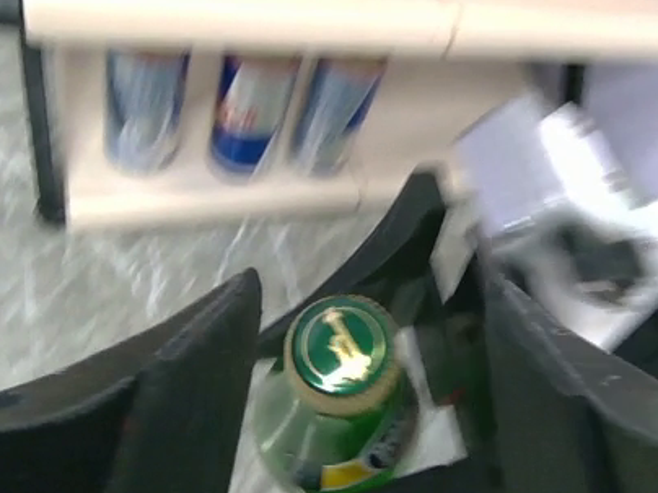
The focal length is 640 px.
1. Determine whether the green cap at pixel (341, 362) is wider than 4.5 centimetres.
no
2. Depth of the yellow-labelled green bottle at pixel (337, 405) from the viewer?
19.2 centimetres
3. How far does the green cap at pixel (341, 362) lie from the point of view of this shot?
19.1 centimetres
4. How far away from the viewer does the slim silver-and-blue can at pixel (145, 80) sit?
39.9 centimetres
